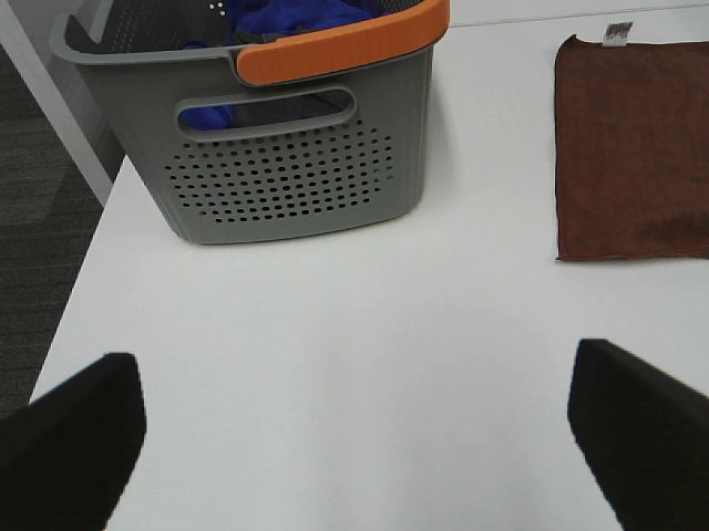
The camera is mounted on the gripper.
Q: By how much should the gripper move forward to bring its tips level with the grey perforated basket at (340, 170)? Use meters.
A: 0.31m from the fingertips.
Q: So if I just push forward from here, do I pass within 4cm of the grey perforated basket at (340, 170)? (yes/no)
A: yes
